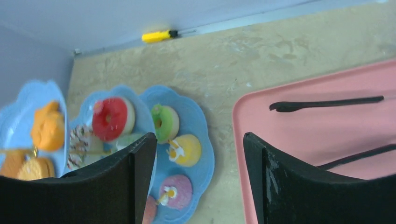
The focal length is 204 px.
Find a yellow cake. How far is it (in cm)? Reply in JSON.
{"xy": [186, 149], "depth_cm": 32.7}
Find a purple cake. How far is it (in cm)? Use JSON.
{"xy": [177, 191], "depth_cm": 31.6}
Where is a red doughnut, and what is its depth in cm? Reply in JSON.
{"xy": [111, 118], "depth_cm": 26.2}
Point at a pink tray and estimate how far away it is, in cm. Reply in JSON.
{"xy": [327, 130], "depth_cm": 27.0}
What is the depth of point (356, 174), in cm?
24.8
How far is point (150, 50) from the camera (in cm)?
44.9
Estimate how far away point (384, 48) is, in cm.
26.0
